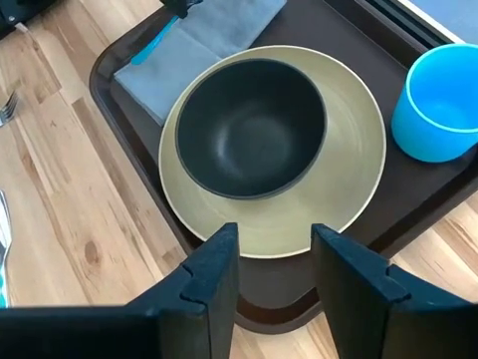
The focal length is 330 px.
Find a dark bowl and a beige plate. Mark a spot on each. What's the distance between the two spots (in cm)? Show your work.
Dark bowl: at (253, 120), depth ~ 37.3 cm
Beige plate: at (328, 198), depth ~ 35.0 cm
Offset in the image plane ~ 12.0 cm
Depth offset = 37.3 - 35.0 = 2.3 cm
Straight-line distance = sqrt(offset in the image plane**2 + depth offset**2) = sqrt(12.0**2 + 2.3**2) = 12.2 cm
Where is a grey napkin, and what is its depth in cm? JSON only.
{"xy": [224, 24], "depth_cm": 45.1}
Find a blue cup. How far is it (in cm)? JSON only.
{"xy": [458, 100], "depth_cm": 32.7}
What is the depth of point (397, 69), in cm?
38.6
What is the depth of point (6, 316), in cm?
3.5
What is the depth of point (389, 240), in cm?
32.1
